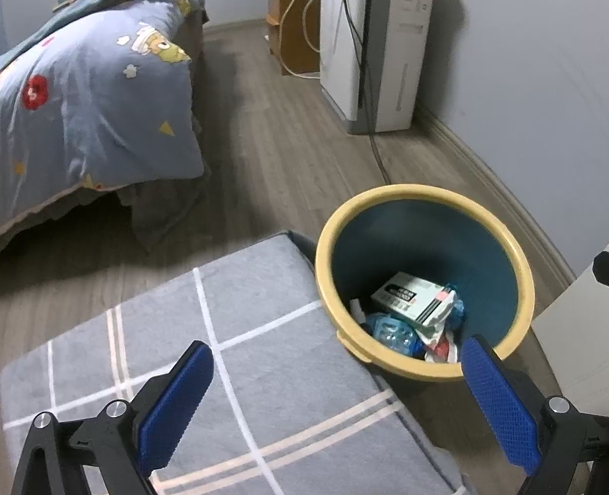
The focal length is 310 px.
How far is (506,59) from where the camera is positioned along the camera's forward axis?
1.739 feet

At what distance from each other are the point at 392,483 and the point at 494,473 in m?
0.333

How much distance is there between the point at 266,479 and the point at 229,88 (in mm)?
1453

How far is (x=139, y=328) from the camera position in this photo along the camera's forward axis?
0.320 metres

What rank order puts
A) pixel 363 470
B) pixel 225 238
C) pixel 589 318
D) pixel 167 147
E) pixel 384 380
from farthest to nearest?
pixel 225 238 → pixel 167 147 → pixel 589 318 → pixel 384 380 → pixel 363 470

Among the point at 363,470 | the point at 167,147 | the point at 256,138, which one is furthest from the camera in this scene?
the point at 256,138

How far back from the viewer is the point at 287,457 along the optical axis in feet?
0.763

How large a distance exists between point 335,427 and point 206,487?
0.140 m

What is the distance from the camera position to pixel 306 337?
0.999ft

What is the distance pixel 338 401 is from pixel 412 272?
295mm

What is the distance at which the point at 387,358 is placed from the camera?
0.253 meters

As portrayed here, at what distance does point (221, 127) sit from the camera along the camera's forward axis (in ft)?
3.403

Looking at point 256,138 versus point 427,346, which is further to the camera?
point 256,138

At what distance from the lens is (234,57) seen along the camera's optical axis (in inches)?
64.27

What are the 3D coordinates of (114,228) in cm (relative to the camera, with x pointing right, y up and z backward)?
(-53.1, 5.6, -74.7)

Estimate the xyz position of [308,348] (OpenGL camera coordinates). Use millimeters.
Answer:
(2, -100, -297)

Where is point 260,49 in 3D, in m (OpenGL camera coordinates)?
(-0.326, 1.303, -1.732)

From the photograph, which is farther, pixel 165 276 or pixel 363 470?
pixel 165 276

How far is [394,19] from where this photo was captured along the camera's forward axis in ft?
2.190

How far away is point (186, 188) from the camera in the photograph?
72.5cm

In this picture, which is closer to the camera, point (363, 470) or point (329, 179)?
point (363, 470)

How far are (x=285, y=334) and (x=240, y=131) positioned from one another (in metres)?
0.877

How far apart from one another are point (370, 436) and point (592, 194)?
612mm
